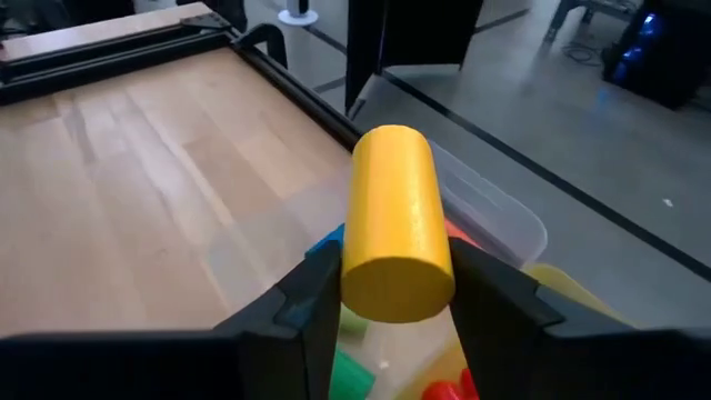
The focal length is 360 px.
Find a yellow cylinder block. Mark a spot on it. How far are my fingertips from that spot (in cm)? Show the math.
Where the fingertips would meet: pixel (389, 262), depth ~ 10.9 cm
Yellow cylinder block: pixel (396, 217), depth ~ 9.2 cm
Ahead = object depth - fingertip depth = 9.2 - 10.9 = -1.7 cm
Right of the fingertips ~ 0.0 cm
Down from the fingertips ~ -1.4 cm
Distance = sqrt(ahead**2 + right**2 + down**2) = sqrt((-1.7)**2 + 0.0**2 + (-1.4)**2) = 2.2 cm
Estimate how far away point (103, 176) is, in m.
0.369
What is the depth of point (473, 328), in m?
0.084
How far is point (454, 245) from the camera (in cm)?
10.0
